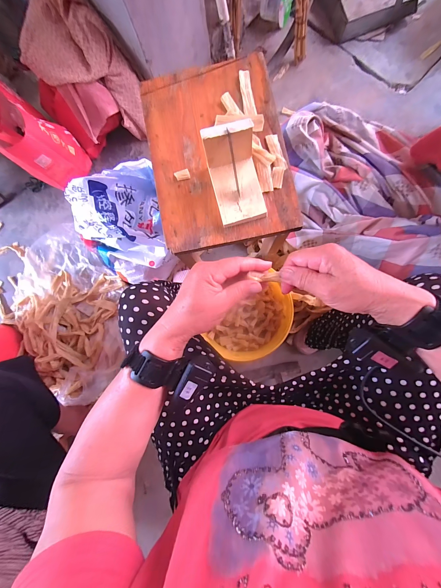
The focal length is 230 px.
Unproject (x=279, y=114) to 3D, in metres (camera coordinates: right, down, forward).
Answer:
(0.211, -0.638, 0.834)

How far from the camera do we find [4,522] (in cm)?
47.8

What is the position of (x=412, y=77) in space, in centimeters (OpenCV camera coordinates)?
(67.4, -75.8, 82.0)

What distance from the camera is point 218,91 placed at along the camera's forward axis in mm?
427

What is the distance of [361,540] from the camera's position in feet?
0.514

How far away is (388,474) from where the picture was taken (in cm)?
20.6

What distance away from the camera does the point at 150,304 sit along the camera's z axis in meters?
0.359

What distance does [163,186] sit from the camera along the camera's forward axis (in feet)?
1.367

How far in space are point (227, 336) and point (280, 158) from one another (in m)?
0.443

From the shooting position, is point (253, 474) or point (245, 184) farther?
point (245, 184)

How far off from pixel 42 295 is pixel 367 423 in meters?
0.936

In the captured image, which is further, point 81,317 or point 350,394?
point 81,317

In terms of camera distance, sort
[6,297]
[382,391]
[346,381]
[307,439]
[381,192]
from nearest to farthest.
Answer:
[307,439] < [382,391] < [346,381] < [381,192] < [6,297]

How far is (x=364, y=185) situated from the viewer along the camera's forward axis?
605 mm

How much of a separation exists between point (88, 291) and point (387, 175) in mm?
927

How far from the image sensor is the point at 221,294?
10.32 inches

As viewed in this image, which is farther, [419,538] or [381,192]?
[381,192]

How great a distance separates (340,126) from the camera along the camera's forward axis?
0.659 metres

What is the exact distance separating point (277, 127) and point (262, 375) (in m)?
0.635

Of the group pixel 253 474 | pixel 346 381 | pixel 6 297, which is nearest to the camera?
pixel 253 474

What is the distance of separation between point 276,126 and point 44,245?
31.88 inches

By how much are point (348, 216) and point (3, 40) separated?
137.7 cm

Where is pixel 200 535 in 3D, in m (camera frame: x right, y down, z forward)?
(-0.015, 0.181, 0.176)
